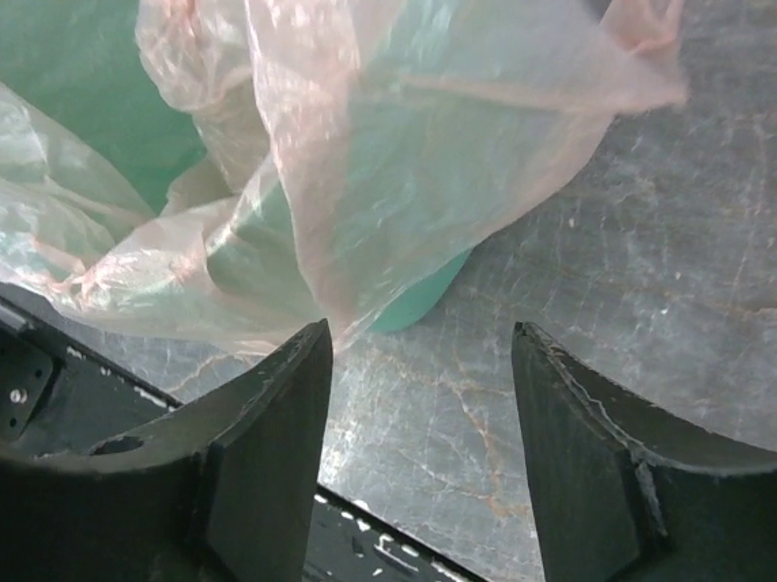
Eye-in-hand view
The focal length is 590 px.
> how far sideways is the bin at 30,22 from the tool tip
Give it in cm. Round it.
left by 17
